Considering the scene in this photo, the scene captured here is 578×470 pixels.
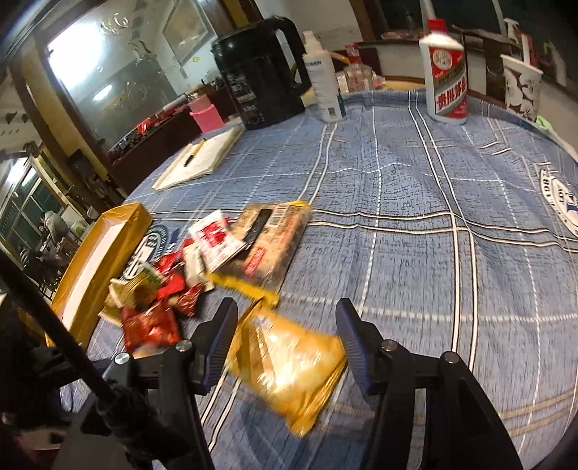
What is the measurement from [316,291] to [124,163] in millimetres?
1466

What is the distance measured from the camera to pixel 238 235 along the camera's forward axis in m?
0.199

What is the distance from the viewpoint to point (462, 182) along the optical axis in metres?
0.173

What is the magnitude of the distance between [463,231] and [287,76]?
421 mm

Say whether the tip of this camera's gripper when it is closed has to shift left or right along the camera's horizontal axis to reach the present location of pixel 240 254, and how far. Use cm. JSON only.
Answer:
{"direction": "left", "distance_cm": 4.0}

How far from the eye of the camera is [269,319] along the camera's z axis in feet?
0.426

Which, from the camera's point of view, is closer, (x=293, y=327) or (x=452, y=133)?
(x=293, y=327)

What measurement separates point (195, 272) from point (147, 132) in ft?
4.775

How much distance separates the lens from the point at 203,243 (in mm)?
193

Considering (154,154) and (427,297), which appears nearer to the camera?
(427,297)

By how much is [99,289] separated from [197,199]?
20.8cm

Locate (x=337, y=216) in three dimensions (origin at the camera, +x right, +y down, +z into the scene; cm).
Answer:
(4.7, -2.6, 20.0)

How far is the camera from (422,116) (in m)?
0.267

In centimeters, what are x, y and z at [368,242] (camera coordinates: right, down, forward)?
(6.6, -0.2, 17.2)

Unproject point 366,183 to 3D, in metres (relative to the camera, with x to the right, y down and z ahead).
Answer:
(0.083, -0.063, 0.213)

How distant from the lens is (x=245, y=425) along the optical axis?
4.37 inches

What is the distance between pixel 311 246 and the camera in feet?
0.616

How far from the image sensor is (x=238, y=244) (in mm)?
178

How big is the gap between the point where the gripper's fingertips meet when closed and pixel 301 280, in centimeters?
4.3

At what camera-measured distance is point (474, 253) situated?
125 mm

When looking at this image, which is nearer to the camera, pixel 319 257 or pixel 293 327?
pixel 293 327

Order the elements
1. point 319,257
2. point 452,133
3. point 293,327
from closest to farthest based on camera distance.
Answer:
1. point 293,327
2. point 319,257
3. point 452,133

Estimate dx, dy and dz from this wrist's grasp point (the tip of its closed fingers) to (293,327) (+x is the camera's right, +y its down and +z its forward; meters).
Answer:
(0.003, 0.012, -0.004)

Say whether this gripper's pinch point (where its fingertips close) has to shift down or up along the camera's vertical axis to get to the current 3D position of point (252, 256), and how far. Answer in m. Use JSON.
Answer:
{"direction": "up", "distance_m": 0.027}

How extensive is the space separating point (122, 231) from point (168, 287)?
0.563 ft

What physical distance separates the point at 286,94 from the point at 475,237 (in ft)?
1.368

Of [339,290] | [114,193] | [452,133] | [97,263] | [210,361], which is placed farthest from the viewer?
[114,193]
